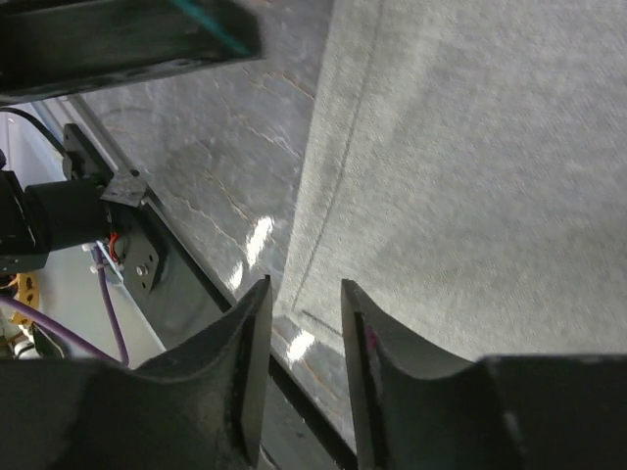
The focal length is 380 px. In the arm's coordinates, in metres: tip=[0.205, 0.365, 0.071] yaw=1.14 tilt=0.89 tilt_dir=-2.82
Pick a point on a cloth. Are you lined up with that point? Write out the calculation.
Cloth: pixel (464, 183)
Spot straight below the gripper: (382, 254)
Error right in the image ≈ 0.038 m
Error up in the image ≈ 0.039 m
Image right, in the arm's axes = (cos(yaw), sin(yaw)) = (cos(1.14), sin(1.14)) = (0.418, 0.909)
Image up, in the arm's axes = (-sin(yaw), cos(yaw)) = (-0.909, 0.418)
Move = error right * image right + error up * image up = 0.038 * (0.418, 0.909) + 0.039 * (-0.909, 0.418) = (-0.020, 0.051) m
Goal = tip + move = (0.205, 0.365) + (-0.020, 0.051) = (0.185, 0.416) m
Length of the move = sqrt((-0.020)^2 + 0.051^2) = 0.055 m
Lined up (within 0.02 m)? 0.055 >= 0.02, so no
